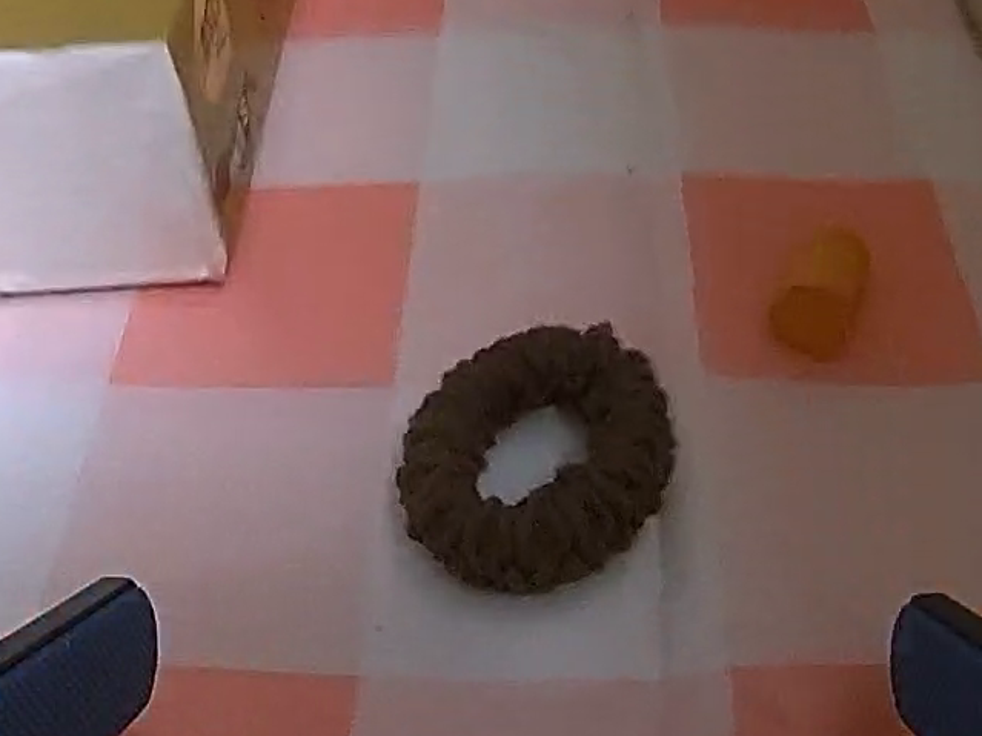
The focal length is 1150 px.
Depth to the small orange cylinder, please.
The small orange cylinder has a depth from the camera of 20.2 centimeters.
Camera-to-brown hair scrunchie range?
The range from the camera to the brown hair scrunchie is 16.6 centimeters.
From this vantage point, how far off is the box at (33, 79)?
The camera is separated from the box at (33, 79) by 18.3 centimeters.
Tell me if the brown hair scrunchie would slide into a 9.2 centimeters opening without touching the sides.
Yep.
